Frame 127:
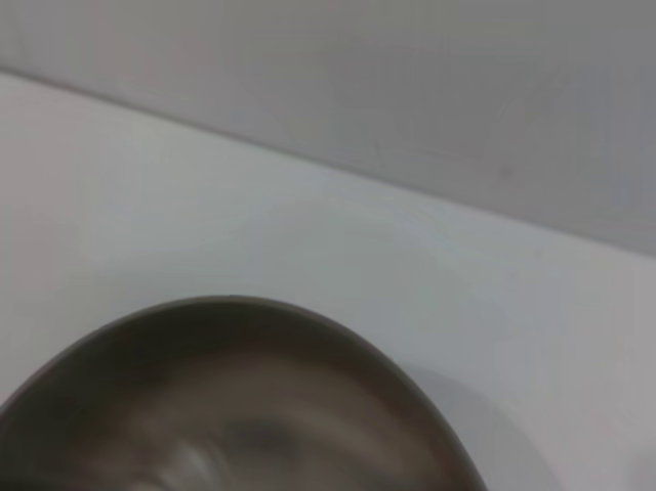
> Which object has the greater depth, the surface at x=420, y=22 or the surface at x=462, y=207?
The surface at x=462, y=207 is more distant.
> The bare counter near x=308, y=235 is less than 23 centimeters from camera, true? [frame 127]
no
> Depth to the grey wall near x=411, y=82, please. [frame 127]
Maybe 38.0 centimeters.
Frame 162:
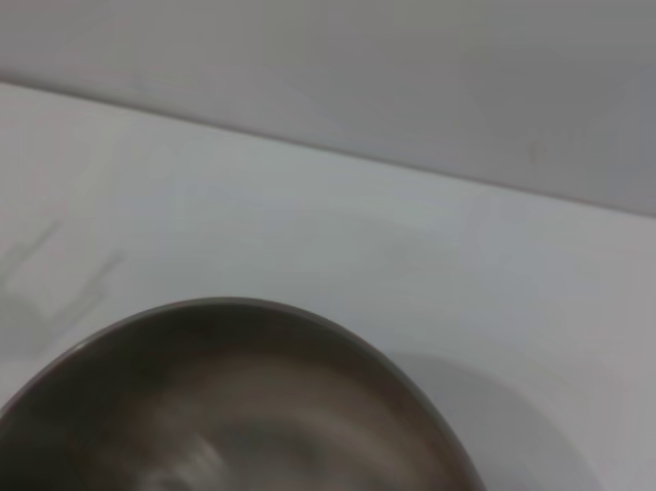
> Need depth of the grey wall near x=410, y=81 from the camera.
It's 37.7 centimeters away.
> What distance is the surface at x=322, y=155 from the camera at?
45.7 centimeters from the camera.
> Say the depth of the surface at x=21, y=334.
40.5 centimeters, roughly.
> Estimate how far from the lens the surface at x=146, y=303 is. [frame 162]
39.9 centimeters or so.
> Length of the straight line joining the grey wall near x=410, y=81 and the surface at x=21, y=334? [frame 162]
Roughly 29.5 centimeters in a straight line.
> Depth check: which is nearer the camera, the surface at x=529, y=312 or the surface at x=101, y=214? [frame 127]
The surface at x=529, y=312, it seems.
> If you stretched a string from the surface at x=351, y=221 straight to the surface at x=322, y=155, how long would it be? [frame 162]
Somewhere around 7.1 centimeters.
